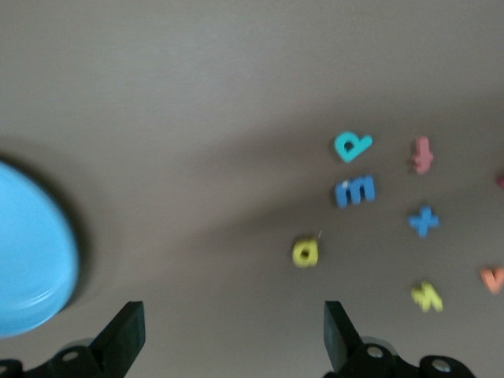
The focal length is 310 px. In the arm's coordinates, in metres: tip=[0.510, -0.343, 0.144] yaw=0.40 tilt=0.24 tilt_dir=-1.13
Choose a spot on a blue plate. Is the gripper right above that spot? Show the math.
Blue plate: pixel (39, 255)
Where the gripper would land: (242, 205)
Error right in the picture ~ -0.209 m
Error up in the picture ~ -0.046 m
Picture right, in the arm's axes = (cos(yaw), sin(yaw)) = (cos(0.40), sin(0.40)) = (0.921, 0.389)
Picture up, in the arm's axes = (-sin(yaw), cos(yaw)) = (-0.389, 0.921)
Move = error right * picture right + error up * picture up = -0.209 * (0.921, 0.389) + (-0.046) * (-0.389, 0.921) = (-0.175, -0.124) m
Target = tip + move = (0.510, -0.343) + (-0.175, -0.124) = (0.335, -0.467) m
Length of the move = sqrt((-0.175)**2 + (-0.124)**2) = 0.214 m
Lined up (within 0.02 m)? 0.214 >= 0.02, so no
